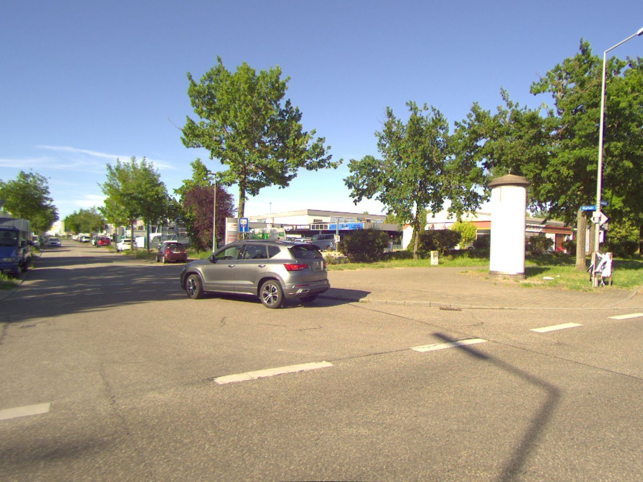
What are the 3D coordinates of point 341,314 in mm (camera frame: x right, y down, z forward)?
(439, 1518, 8448)

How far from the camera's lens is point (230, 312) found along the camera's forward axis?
8503 mm

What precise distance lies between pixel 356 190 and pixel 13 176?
27961 millimetres

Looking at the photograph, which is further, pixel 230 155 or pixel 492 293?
pixel 230 155

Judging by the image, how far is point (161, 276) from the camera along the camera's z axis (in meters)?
16.3

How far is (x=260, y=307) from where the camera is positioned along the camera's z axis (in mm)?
9042

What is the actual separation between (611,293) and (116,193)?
141ft

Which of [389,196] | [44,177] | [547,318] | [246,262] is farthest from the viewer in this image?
[44,177]

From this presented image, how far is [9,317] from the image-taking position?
7.69m

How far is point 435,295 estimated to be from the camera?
37.0 ft

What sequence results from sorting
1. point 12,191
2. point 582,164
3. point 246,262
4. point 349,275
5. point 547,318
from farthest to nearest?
point 12,191 → point 582,164 → point 349,275 → point 246,262 → point 547,318

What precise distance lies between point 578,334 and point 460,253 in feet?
74.5

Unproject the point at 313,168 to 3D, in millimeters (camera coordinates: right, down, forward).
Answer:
(-387, -3487, 19711)

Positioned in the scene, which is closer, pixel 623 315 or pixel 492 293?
pixel 623 315

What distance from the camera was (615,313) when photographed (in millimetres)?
8919

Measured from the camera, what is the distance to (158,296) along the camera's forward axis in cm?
1065

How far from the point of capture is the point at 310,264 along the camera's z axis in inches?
358

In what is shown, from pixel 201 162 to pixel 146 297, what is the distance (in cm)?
3008

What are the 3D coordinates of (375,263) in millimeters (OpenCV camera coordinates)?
(2883, 1165, 20921)

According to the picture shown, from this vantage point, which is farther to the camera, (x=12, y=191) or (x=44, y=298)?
(x=12, y=191)

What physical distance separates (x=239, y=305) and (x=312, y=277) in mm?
1884

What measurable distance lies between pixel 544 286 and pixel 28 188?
3770 centimetres

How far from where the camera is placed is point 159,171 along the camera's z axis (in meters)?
39.9
